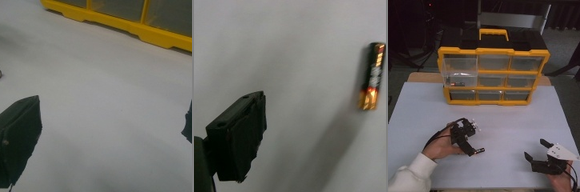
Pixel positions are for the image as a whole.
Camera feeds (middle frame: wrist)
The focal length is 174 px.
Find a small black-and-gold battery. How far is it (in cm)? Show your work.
Position in the image: (372, 75)
Edge pixels: (366, 109), (378, 43)
Size in pixels = √((378 - 366)² + (109 - 43)²) = 67 px
Physical size ≈ 5.0 cm
Distance = focal length × physical size / size in pixels = 174 × 5.0 / 67 = 13.0 cm
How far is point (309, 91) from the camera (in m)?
0.136
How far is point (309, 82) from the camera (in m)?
0.136
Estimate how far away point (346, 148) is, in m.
0.138
